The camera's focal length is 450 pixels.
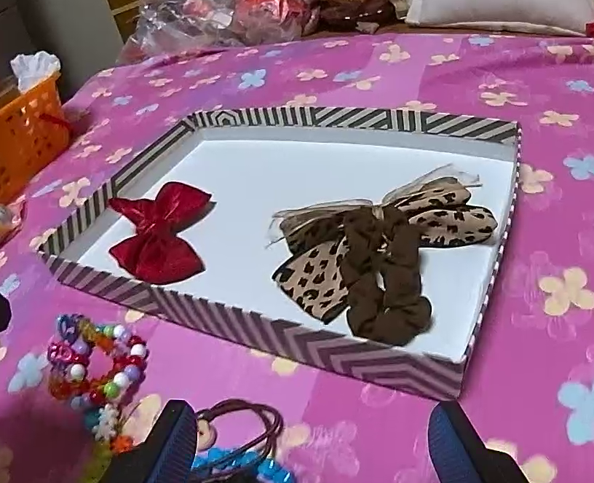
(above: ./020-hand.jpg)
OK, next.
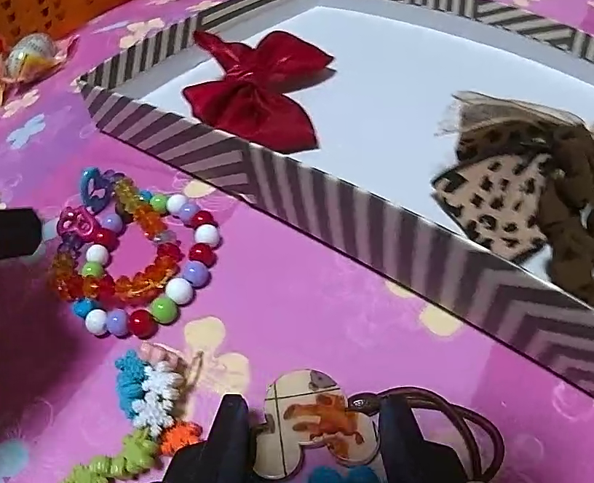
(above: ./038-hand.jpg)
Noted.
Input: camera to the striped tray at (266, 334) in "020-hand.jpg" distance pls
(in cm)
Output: 22 centimeters
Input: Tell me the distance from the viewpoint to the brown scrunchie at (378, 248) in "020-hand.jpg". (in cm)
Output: 25 centimeters
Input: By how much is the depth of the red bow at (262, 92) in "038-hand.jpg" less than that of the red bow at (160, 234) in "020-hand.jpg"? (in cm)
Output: 10 centimeters
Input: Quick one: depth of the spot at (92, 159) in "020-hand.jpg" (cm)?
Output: 56 centimeters
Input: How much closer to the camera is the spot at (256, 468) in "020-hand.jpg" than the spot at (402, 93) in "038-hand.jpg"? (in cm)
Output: 6 centimeters
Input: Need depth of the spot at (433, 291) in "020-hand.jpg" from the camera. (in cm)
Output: 25 centimeters
